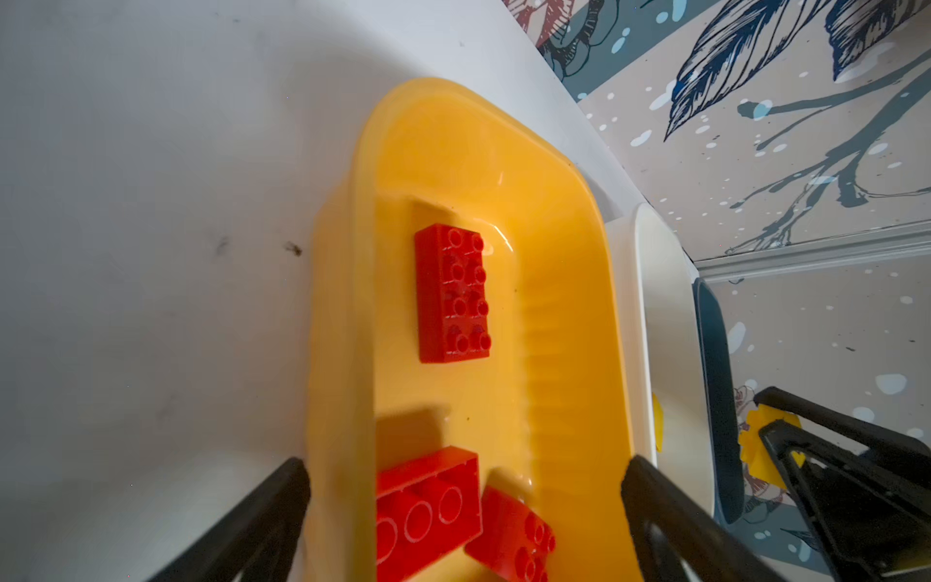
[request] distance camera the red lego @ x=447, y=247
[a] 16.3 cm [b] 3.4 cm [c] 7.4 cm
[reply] a
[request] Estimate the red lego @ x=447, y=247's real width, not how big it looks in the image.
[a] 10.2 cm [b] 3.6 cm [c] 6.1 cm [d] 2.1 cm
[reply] b
